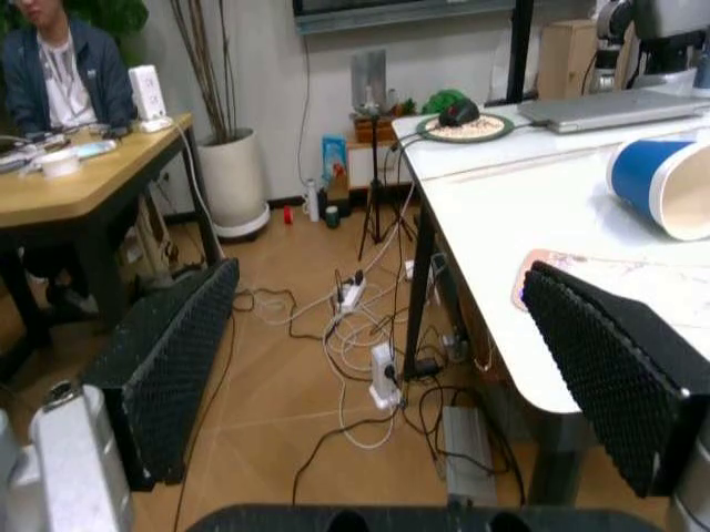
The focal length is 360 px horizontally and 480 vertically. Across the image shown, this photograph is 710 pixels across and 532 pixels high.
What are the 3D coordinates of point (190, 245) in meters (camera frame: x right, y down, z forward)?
(-1.107, -0.103, 2.412)

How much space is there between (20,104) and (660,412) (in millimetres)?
2220

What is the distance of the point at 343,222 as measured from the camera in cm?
246.5

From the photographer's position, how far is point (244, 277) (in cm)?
205.3

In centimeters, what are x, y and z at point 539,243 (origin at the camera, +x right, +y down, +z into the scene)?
(21.8, -2.0, 42.1)

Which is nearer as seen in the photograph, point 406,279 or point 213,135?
point 406,279

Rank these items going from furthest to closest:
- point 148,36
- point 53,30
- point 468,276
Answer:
point 148,36
point 53,30
point 468,276

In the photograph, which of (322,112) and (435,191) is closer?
(435,191)

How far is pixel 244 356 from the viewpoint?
1580mm

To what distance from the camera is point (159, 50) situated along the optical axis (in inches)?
91.95

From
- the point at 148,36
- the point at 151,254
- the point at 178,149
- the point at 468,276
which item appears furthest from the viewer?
the point at 148,36

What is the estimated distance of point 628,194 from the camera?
0.454 metres

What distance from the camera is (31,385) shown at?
1.567m

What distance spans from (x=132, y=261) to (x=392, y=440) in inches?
71.79

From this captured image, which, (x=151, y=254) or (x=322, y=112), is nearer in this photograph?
(x=151, y=254)

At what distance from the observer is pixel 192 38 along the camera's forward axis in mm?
2085

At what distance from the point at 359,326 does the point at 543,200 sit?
3.964 ft

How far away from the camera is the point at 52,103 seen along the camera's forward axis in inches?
63.48

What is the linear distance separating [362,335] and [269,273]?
72.1 centimetres

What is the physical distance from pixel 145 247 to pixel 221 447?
108.9 centimetres

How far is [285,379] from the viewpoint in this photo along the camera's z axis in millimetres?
1455

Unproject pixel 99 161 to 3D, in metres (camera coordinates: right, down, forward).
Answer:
(-0.752, -0.231, 1.048)

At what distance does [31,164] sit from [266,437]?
3.173 feet
